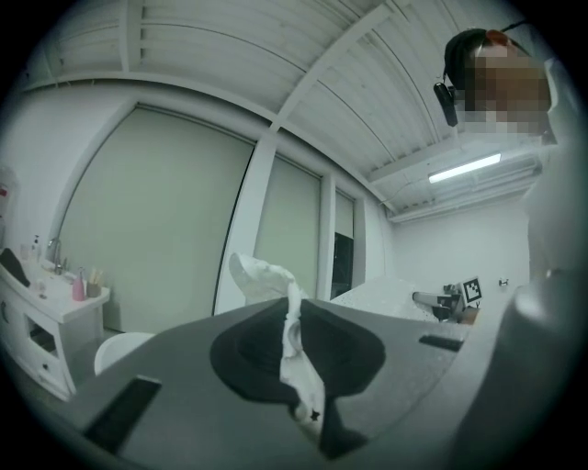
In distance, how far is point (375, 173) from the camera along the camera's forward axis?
1.925 metres

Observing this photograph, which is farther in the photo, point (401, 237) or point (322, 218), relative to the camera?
point (401, 237)

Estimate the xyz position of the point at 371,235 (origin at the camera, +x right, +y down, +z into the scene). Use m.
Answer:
(1.303, 0.046, 2.141)

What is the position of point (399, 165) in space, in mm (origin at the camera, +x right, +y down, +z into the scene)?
(1514, -957, 1603)

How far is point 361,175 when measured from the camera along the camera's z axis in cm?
187.7

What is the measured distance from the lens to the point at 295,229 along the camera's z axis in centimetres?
157.6

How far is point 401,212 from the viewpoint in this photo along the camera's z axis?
2.623 meters

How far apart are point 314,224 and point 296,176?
25.63 inches

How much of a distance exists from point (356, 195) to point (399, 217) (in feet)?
3.903

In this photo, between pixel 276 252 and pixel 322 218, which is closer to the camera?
pixel 276 252

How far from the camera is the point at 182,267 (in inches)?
35.77

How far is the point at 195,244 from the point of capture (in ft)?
3.265

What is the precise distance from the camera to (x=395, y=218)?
253.9 cm

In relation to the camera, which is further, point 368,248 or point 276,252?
point 368,248

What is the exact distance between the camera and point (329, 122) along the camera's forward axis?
135.3 centimetres

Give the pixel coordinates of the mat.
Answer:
[340,353]

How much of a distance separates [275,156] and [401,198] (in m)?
2.584

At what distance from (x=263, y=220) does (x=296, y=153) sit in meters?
0.917
